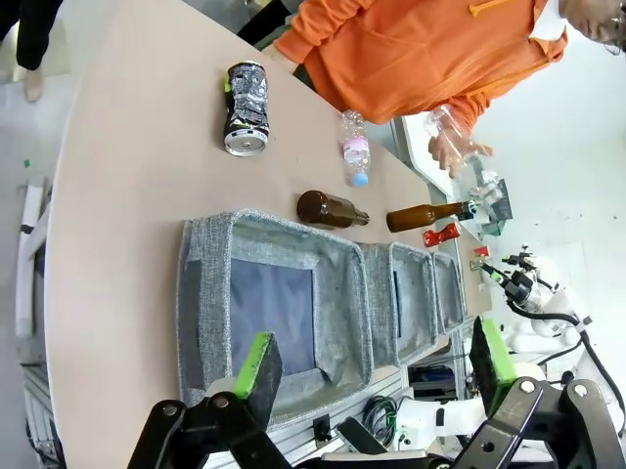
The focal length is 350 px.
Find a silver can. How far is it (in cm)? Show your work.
Pixel: (245, 108)
Endpoints: (226, 109), (267, 109)
Size in pixels = 267 − 226 = 41 px
Actual size ≈ 5.5 cm
Distance = focal length × actual size / size in pixels = 350 × 5.5 / 41 = 47.0 cm
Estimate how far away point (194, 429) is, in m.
0.09
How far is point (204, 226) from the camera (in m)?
0.35
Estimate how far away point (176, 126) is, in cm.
39.5
